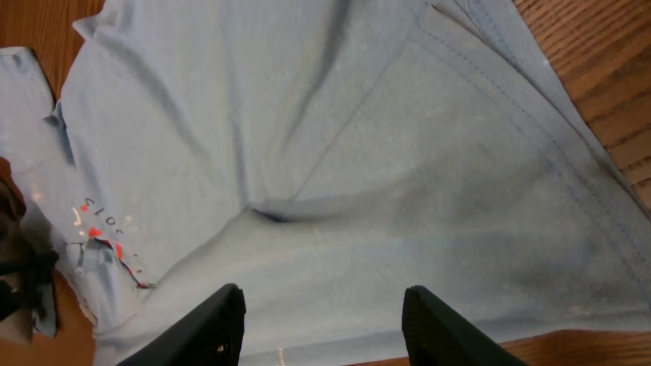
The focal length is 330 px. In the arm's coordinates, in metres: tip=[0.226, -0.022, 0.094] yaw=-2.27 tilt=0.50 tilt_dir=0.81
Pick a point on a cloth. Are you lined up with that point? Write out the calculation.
Cloth: at (369, 120)
Where the gripper would land: (416, 179)
Offset right in the picture ≈ -0.029 m
Offset up in the picture ≈ 0.029 m
Picture right, in the arm's axes = (cos(yaw), sin(yaw)) = (cos(-2.27), sin(-2.27)) = (-0.644, -0.765)
Picture up, in the arm's axes = (-sin(yaw), cos(yaw)) = (0.765, -0.644)
Move = offset right × picture right + offset up × picture up = -0.029 × (-0.644, -0.765) + 0.029 × (0.765, -0.644) = (0.041, 0.004) m
New position = tip + move = (0.226, -0.022) + (0.041, 0.004) = (0.267, -0.018) m
Distance to move = √(0.041² + 0.004²) = 0.041 m
Lined up (within 0.02 m)? 0.041 ≥ 0.02, so no
